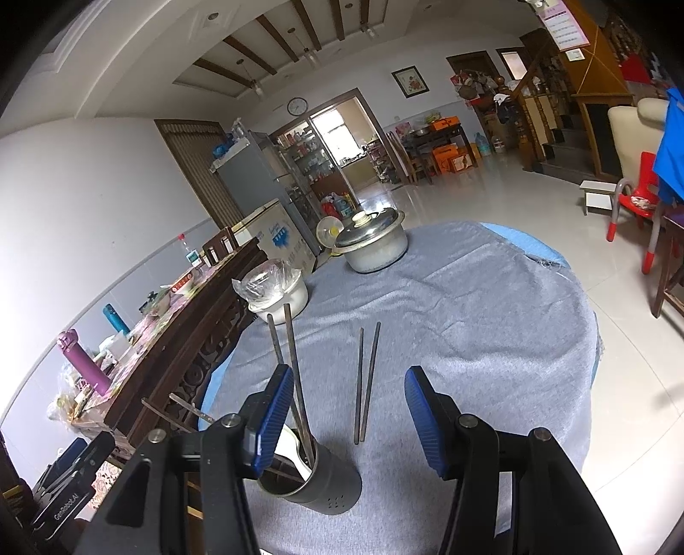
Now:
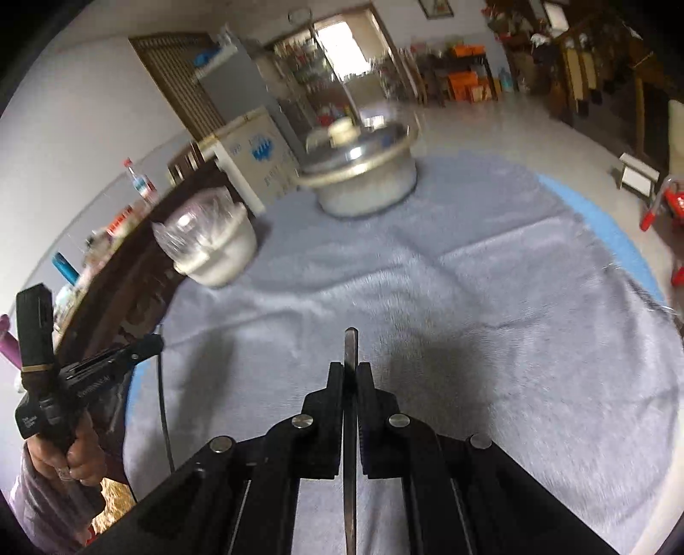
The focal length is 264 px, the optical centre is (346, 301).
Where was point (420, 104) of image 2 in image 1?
[411, 183]
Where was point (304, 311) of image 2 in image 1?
[352, 318]
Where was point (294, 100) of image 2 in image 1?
[300, 189]
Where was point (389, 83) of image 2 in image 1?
[381, 166]
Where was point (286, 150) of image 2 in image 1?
[299, 238]
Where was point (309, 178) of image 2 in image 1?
[343, 248]
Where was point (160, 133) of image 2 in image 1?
[190, 220]
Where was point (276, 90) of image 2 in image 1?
[284, 180]
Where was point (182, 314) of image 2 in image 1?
[250, 346]
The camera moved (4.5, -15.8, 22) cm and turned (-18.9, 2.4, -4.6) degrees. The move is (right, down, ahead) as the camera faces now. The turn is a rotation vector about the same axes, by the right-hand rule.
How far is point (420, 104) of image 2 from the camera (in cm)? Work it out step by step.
Same point in image 1: (411, 183)
Lens distortion: too large to triangulate
Depth ~ 308.6 cm
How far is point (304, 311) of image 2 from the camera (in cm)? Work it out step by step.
Same point in image 1: (352, 318)
Lens distortion: small
Without the rotation = (352, 318) rotated by (18.9, -2.4, 4.6) degrees = (343, 229)
Disparity in y = 229 - 311 = -82 px
Pixels from centre = 229 - 301 = -72 px
Depth = (focal length * move down - pixels from centre * move ahead) / disparity = (264 * (-15.8) - (-72) * 22) / (-82) = (-4171.2 - (-1584)) / (-82) = -2587.2 / (-82) = 31.6 cm
